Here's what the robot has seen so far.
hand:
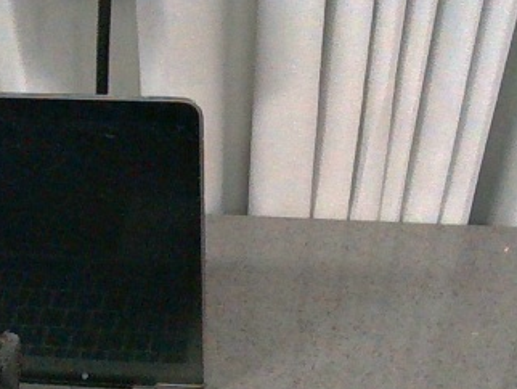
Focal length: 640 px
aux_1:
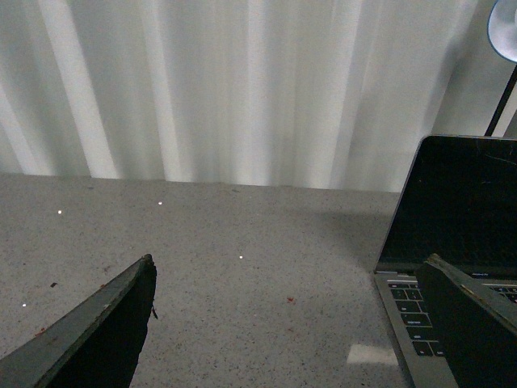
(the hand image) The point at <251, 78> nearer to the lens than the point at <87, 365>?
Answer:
no
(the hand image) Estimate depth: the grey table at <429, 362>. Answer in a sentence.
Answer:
The photo places the grey table at <429, 362> at a depth of 46.7 centimetres.
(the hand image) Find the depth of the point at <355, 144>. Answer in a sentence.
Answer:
Seen from the camera, the point at <355, 144> lies at a depth of 59.1 centimetres.
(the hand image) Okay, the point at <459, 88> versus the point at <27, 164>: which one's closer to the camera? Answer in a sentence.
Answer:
When the point at <459, 88> and the point at <27, 164> are compared by distance to the camera, the closer is the point at <27, 164>.
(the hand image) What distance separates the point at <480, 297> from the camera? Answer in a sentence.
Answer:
In camera coordinates, the point at <480, 297> has a depth of 53.7 centimetres.
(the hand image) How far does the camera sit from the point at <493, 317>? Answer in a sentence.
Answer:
The point at <493, 317> has a depth from the camera of 51.5 centimetres.
